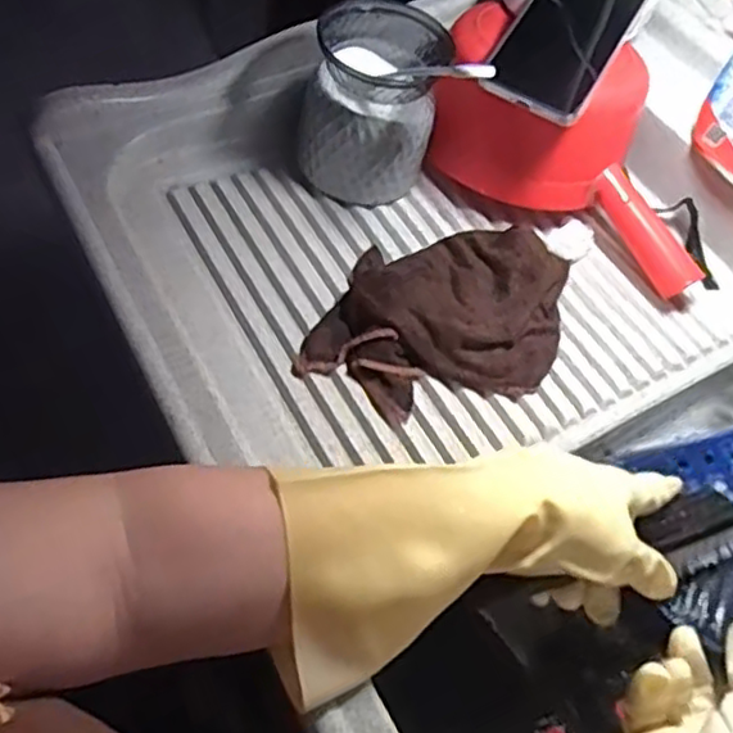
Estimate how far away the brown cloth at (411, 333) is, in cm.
54.7
